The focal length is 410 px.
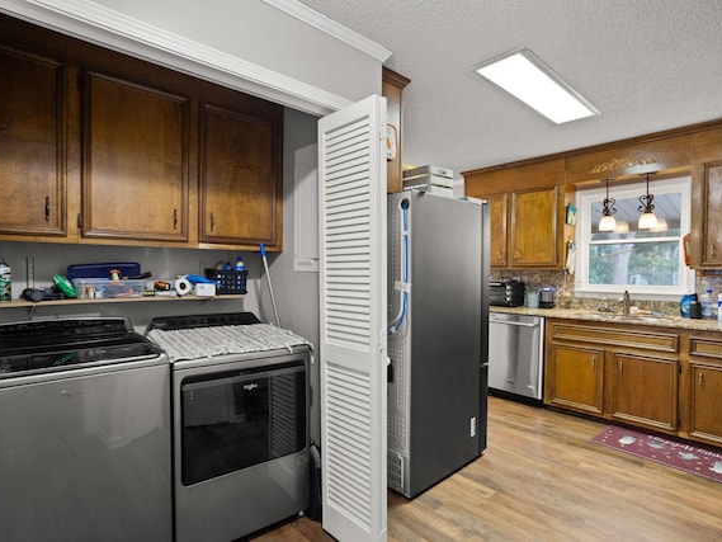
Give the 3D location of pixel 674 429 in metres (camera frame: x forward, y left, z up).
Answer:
(3.14, -2.33, -1.18)

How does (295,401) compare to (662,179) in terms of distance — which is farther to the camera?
(662,179)

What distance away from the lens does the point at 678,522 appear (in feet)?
7.09

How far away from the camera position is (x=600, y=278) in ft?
13.9

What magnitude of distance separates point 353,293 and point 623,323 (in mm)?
2613

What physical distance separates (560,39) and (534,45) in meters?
0.12

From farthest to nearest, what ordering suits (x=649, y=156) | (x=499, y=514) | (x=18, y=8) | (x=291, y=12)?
(x=649, y=156)
(x=499, y=514)
(x=291, y=12)
(x=18, y=8)

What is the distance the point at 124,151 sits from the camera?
1958 millimetres

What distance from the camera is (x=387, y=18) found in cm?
193

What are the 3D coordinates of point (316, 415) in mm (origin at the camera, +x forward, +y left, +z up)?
(2257, 243, -789)

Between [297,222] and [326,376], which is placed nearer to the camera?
[326,376]

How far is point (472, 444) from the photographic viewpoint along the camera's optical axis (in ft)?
9.00

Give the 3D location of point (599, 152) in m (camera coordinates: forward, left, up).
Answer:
(3.82, -2.16, 1.07)

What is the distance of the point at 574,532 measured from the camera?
6.75ft

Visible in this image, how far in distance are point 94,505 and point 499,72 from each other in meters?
2.87

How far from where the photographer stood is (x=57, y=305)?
201 centimetres

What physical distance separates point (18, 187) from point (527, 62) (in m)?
2.58

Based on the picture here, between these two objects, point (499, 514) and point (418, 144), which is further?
point (418, 144)

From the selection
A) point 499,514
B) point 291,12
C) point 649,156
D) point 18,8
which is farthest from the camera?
point 649,156

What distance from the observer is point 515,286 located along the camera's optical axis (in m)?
4.32

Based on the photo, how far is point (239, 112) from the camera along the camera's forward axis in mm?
2348

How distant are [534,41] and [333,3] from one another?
105 cm

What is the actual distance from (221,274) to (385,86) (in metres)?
1.47
